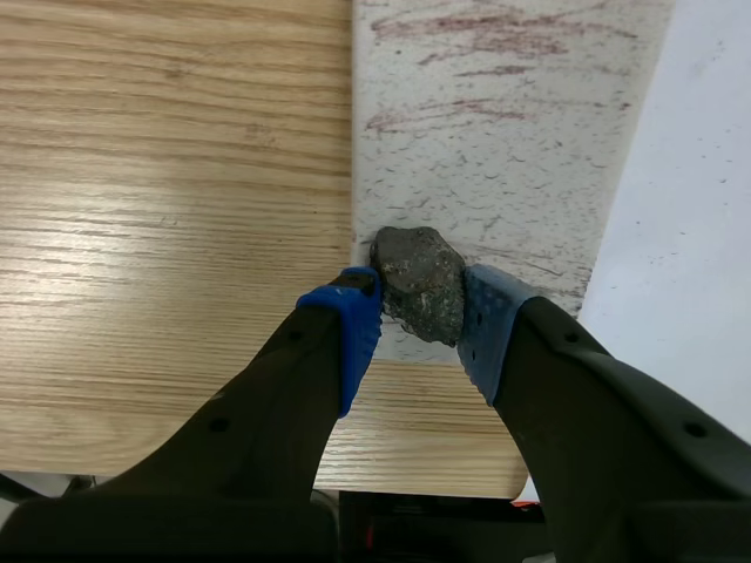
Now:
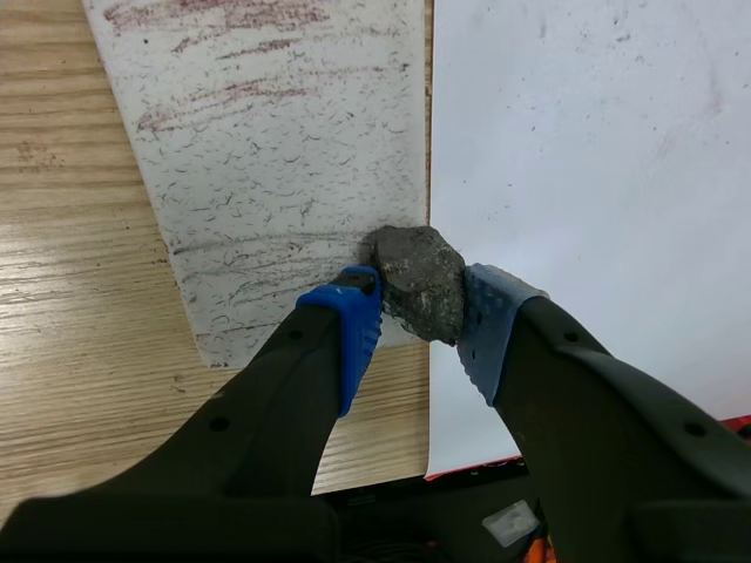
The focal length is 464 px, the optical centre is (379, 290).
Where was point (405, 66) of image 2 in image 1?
[625, 105]
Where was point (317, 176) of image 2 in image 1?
[510, 195]
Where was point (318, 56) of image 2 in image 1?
[546, 86]
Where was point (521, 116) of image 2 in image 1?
[713, 168]
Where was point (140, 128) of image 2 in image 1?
[368, 127]
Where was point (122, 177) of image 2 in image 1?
[324, 166]
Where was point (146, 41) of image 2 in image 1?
[398, 52]
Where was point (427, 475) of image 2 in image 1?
[517, 500]
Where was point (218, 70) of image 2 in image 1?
[452, 86]
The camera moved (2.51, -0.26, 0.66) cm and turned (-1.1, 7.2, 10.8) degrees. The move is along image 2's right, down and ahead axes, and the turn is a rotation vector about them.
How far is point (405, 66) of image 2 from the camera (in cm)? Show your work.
Same point in image 1: (625, 105)
Lens distortion: small
With the camera's turn undone = (625, 105) rotated by (1.1, -7.2, -10.8) degrees = (519, 69)
Disparity in x = 519 − 405 = 114 px
Pixels from centre = 519 − 379 = 140 px
Depth = (focal length × move right − pixels from centre × move ahead) ÷ disparity = (464 × 2.51 − 140 × 0.66) ÷ 114 = (1164.64 − 92.4) ÷ 114 = 1072.24 ÷ 114 = 9.4 cm
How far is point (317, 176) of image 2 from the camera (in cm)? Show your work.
Same point in image 1: (510, 195)
Lens distortion: small
With the camera's turn undone = (510, 195) rotated by (1.1, -7.2, -10.8) degrees = (429, 171)
Disparity in x = 429 − 317 = 112 px
Pixels from centre = 429 − 379 = 50 px
Depth = (focal length × move right − pixels from centre × move ahead) ÷ disparity = (464 × 2.51 − 50 × 0.66) ÷ 112 = (1164.64 − 33) ÷ 112 = 1131.64 ÷ 112 = 10.1 cm
